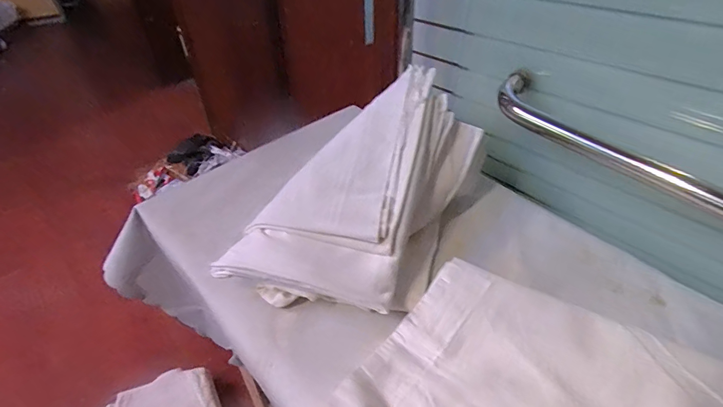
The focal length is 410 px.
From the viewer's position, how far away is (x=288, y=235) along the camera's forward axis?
1.299 ft

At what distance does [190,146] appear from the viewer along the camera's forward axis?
59.65 inches

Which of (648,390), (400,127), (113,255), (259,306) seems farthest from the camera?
(113,255)

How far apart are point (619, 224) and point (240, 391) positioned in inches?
37.75

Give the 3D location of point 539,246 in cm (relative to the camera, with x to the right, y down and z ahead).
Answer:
(20.2, 4.9, 46.6)

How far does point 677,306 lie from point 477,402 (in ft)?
0.797

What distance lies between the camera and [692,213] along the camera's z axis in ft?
1.612

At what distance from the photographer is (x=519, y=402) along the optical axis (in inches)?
13.10

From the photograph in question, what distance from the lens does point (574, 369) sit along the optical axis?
0.348 meters

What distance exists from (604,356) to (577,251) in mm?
139

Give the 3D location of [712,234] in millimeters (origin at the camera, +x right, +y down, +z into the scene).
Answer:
(410, 36, 479)

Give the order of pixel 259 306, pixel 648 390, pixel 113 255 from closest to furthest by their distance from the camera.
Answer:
pixel 648 390 → pixel 259 306 → pixel 113 255

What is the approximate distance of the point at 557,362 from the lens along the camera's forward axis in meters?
0.352

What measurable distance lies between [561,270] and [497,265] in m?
0.069

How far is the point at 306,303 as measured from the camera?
0.409 meters

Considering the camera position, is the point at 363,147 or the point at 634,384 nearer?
the point at 634,384

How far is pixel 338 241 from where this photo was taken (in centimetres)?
39.8

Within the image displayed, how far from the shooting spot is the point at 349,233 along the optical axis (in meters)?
0.400

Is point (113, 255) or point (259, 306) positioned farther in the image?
point (113, 255)

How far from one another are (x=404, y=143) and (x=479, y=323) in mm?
198

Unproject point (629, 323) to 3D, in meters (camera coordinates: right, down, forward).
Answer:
(0.249, 0.112, 0.382)

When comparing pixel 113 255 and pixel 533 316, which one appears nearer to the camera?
pixel 533 316

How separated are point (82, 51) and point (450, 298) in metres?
0.424
